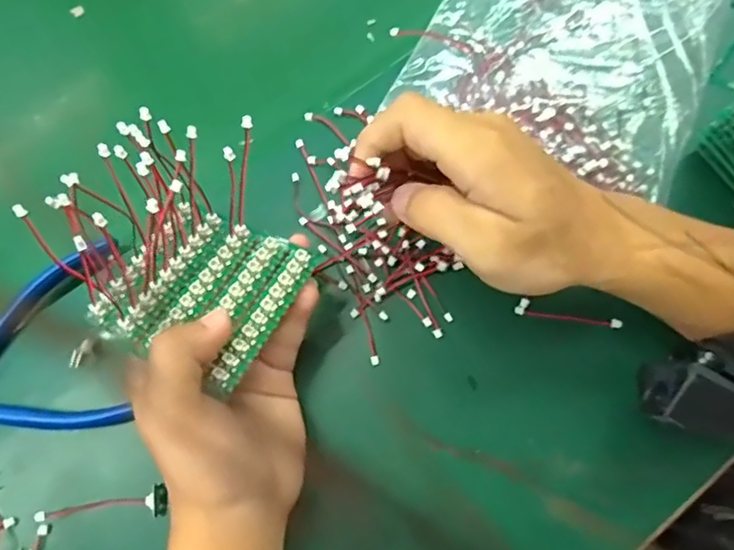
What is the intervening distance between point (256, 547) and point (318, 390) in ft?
0.29

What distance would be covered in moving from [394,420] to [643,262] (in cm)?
14.7

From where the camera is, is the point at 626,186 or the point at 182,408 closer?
the point at 182,408

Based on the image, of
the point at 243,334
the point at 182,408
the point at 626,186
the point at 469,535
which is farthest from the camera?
the point at 626,186

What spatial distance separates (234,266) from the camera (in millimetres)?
273

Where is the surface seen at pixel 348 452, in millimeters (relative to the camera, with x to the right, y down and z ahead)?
(-10, 95, 297)

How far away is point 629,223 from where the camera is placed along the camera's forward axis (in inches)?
9.89

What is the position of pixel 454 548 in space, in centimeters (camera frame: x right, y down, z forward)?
(4.5, 14.0, 28.6)

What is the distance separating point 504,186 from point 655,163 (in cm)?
16.2

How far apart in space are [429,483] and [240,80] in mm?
969

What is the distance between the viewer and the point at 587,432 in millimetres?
290

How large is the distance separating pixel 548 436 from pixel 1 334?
30.6 cm

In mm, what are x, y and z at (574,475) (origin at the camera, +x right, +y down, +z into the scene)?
(106, 103, 286)

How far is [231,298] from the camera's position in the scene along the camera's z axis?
26.0 centimetres

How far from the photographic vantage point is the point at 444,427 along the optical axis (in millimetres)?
300

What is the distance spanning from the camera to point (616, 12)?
0.35 metres

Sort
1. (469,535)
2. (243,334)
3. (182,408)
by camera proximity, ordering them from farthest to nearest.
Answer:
(469,535), (243,334), (182,408)

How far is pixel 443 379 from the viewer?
30.4 cm

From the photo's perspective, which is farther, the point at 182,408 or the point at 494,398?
the point at 494,398

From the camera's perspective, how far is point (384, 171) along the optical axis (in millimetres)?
241

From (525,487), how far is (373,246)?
5.96 inches

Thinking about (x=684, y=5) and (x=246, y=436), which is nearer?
(x=246, y=436)

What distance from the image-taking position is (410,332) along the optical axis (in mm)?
308
